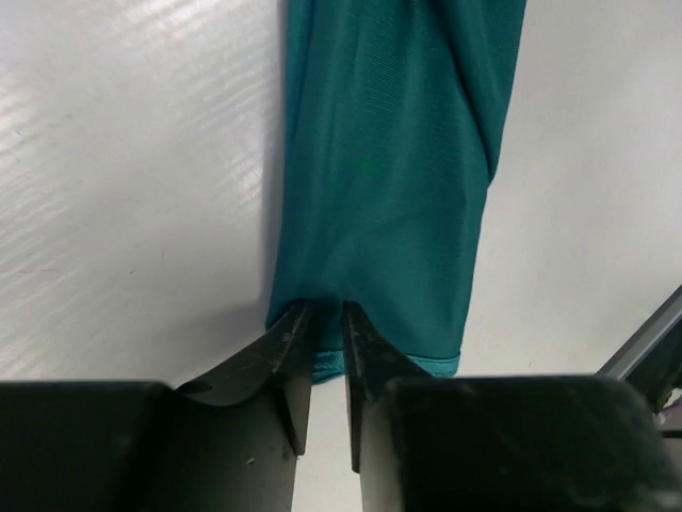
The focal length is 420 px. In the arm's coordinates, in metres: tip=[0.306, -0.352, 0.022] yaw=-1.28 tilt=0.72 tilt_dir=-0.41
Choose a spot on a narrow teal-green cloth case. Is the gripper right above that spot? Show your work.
Narrow teal-green cloth case: at (399, 84)
Where the gripper would land: (318, 299)
Offset right in the image ≈ 0.034 m
Offset up in the image ≈ 0.074 m
Image right, in the arm's axes = (cos(yaw), sin(yaw)) = (cos(-1.28), sin(-1.28)) = (0.287, -0.958)
Image up, in the arm's axes = (-sin(yaw), cos(yaw)) = (0.958, 0.287)
Move = offset right × image right + offset up × image up = 0.034 × (0.287, -0.958) + 0.074 × (0.958, 0.287) = (0.081, -0.011) m
Goal = tip + move = (0.306, -0.352) + (0.081, -0.011) = (0.387, -0.363) m
Distance to move = √(0.081² + (-0.011)²) = 0.082 m
Lined up (within 0.02 m)? 0.082 ≥ 0.02, so no
